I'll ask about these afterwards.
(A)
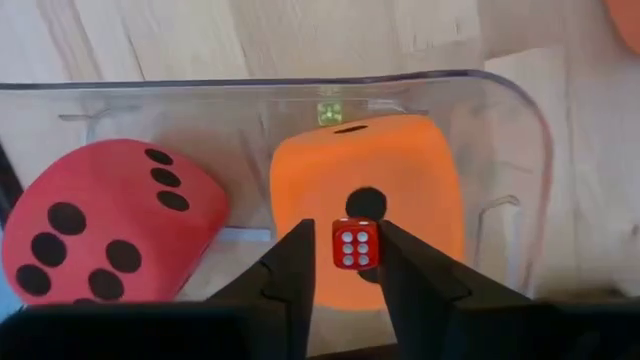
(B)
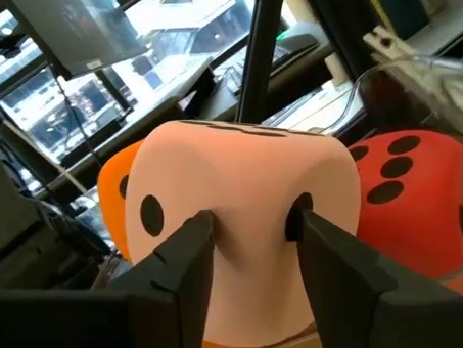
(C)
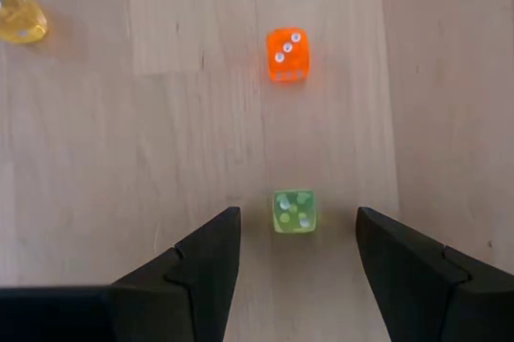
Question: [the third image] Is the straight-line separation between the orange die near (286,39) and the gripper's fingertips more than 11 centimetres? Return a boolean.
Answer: false

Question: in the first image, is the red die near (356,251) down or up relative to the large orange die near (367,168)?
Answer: down

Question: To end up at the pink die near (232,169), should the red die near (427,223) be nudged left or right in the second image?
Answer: left

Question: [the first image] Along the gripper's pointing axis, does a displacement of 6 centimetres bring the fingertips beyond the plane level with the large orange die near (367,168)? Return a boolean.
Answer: true

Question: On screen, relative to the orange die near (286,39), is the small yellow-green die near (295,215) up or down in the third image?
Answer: down

